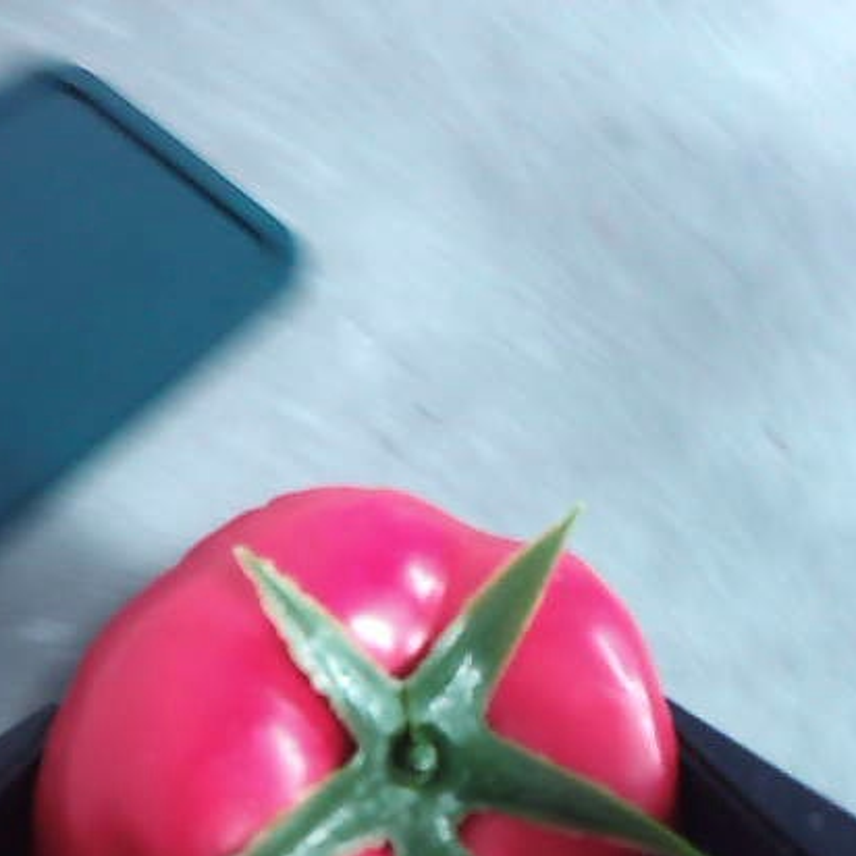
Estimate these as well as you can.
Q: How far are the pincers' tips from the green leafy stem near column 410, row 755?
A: About 0.023 m.
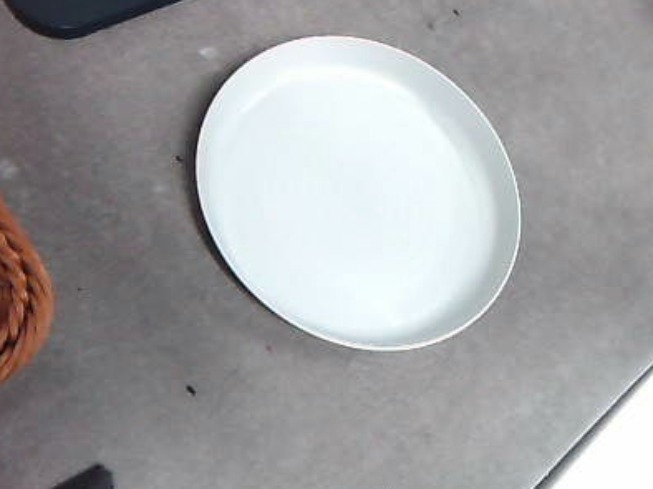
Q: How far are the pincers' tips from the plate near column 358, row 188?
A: About 0.319 m.
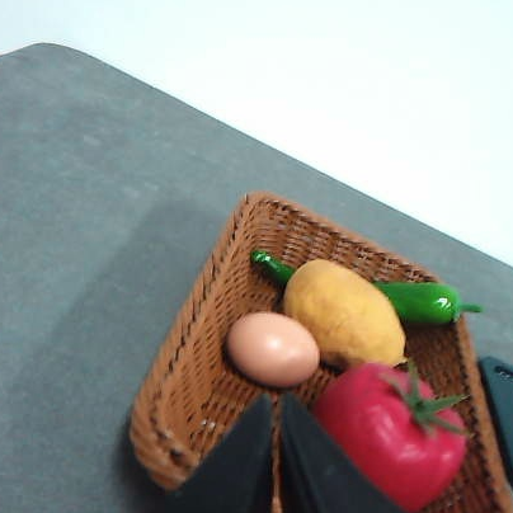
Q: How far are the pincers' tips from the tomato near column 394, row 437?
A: About 0.175 m.
